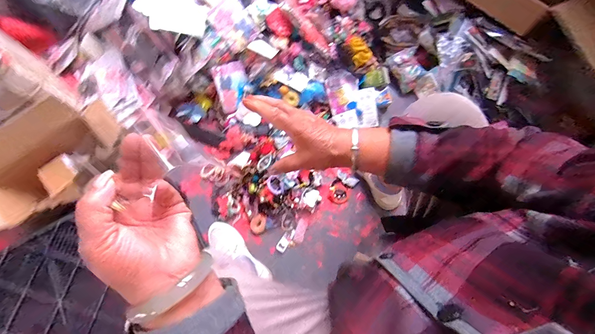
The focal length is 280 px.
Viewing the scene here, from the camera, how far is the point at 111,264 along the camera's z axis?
0.201 m

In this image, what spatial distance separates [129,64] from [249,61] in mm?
386

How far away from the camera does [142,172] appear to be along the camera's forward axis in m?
0.241

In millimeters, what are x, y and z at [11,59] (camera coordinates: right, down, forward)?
(-744, -279, 717)

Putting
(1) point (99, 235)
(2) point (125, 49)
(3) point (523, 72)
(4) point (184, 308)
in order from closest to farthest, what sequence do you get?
(1) point (99, 235) → (4) point (184, 308) → (3) point (523, 72) → (2) point (125, 49)

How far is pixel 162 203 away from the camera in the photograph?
0.243 m

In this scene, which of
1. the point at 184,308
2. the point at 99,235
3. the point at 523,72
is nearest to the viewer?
the point at 99,235

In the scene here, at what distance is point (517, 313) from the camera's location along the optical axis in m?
0.182

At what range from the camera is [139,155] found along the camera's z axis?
0.234 metres

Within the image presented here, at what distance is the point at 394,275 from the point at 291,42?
0.796m

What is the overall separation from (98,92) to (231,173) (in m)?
0.530

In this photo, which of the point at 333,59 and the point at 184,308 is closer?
the point at 184,308

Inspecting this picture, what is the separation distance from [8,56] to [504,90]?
4.423 ft

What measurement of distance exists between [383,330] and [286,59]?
80.8cm

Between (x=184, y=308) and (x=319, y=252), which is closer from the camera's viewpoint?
(x=184, y=308)

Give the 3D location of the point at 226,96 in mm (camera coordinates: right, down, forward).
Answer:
(-229, -229, 892)

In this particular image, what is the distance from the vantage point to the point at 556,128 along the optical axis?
2.935ft

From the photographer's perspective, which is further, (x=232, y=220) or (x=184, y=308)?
(x=232, y=220)

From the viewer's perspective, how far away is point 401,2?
3.349 feet

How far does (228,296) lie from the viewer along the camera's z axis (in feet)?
0.866

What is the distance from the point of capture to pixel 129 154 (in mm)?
233

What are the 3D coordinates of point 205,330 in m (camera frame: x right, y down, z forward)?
(-0.075, 0.134, 0.226)

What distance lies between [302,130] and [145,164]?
0.591 ft
